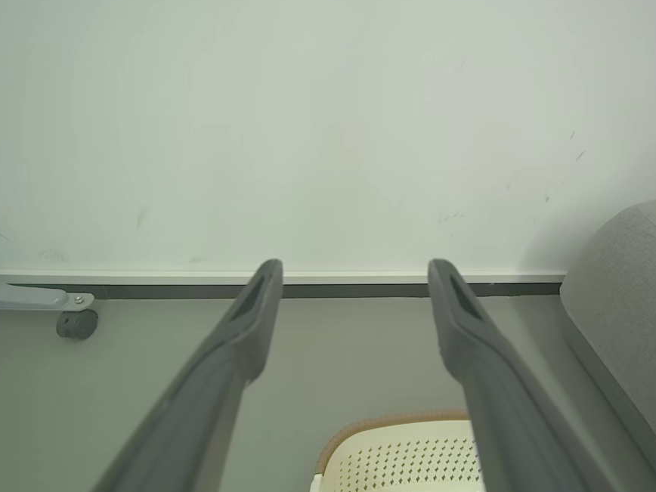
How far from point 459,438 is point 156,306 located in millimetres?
609

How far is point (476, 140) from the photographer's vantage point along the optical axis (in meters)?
0.608

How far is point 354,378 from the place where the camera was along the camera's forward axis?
2.080ft

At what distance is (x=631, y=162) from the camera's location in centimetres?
63.4

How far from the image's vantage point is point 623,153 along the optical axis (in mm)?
626

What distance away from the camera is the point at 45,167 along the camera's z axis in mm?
611

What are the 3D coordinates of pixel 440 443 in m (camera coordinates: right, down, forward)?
(0.146, 0.257, 0.451)

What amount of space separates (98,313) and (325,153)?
21.23 inches

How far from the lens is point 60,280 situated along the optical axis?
71.2 centimetres

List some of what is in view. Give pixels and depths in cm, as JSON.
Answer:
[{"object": "basket", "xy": [398, 462], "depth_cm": 46.2}]

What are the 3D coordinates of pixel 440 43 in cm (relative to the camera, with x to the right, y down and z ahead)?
(16.5, -29.8, 52.6)

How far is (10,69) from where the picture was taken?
0.530 meters

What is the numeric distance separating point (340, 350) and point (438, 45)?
0.534 metres

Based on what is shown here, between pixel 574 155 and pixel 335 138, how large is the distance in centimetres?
43.5

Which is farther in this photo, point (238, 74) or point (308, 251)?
point (308, 251)

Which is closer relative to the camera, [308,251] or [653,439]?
[653,439]

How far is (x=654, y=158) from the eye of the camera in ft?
2.070
